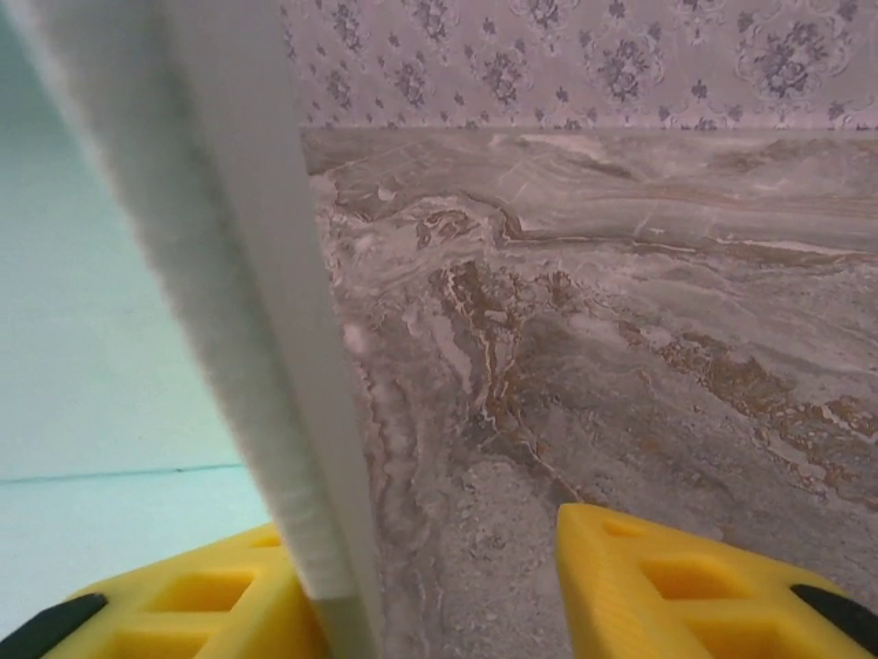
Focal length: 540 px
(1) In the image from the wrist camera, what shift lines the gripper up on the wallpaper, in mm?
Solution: Right 188 mm; up 82 mm
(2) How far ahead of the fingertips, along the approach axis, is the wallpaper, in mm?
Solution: 366 mm
